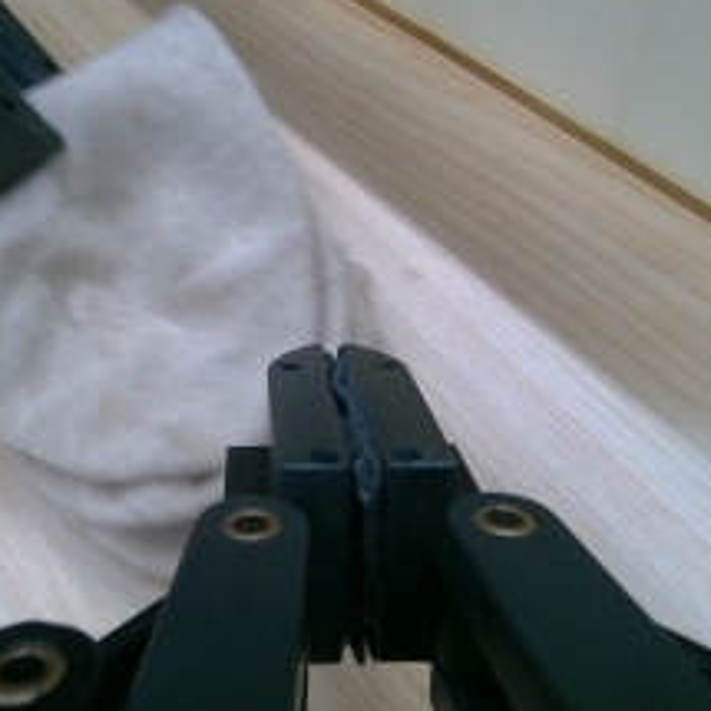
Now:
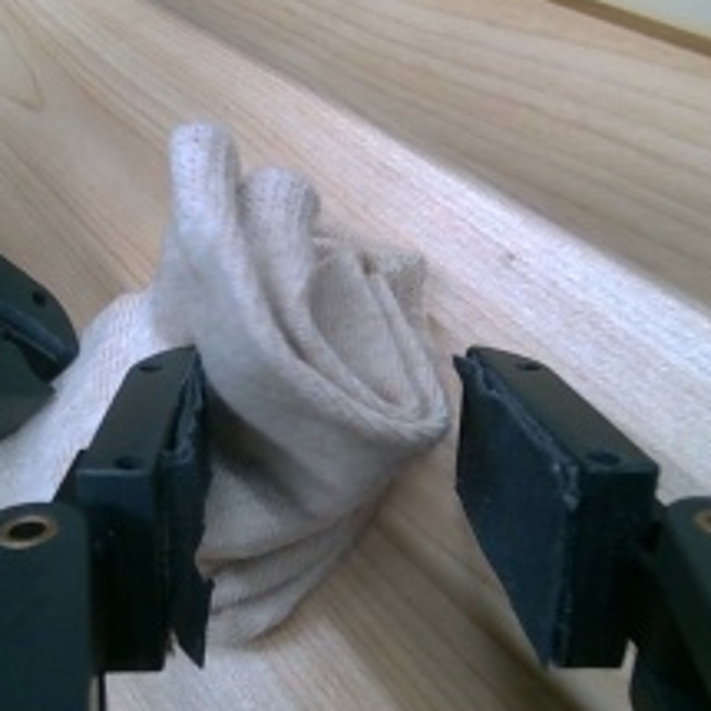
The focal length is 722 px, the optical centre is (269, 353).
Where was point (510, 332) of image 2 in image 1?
[405, 332]
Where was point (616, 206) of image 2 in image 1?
[500, 247]
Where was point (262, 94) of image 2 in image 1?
hidden
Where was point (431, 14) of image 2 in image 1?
[374, 62]
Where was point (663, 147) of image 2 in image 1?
[541, 206]
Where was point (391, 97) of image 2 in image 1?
[332, 125]
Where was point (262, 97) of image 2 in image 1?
hidden
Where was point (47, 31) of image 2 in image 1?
out of view
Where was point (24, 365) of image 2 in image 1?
moved
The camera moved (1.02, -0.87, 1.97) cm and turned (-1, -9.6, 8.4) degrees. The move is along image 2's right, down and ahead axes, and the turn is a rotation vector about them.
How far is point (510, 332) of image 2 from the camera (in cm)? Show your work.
Match in image 1: (405, 332)
Lens distortion: small
With the camera's turn undone = (405, 332) rotated by (1, 9.6, -8.4) degrees = (530, 288)
Shift in y = 288 - 332 = -44 px
Pixels from centre = 288 - 353 = -65 px
Depth = (focal length · move down - pixels from centre · move ahead) / shift = (722 · (-0.87) - (-65) · 1.97) / (-44) = (-628.14 - (-128.05)) / (-44) = -500.09 / (-44) = 11.4 cm
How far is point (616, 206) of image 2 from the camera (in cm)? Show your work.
Match in image 1: (500, 247)
Lens distortion: small
With the camera's turn undone = (500, 247) rotated by (1, 9.6, -8.4) degrees = (622, 182)
Shift in y = 182 - 206 = -24 px
Pixels from centre = 182 - 353 = -171 px
Depth = (focal length · move down - pixels from centre · move ahead) / shift = (722 · (-0.87) - (-171) · 1.97) / (-24) = (-628.14 - (-336.87)) / (-24) = -291.27 / (-24) = 12.1 cm
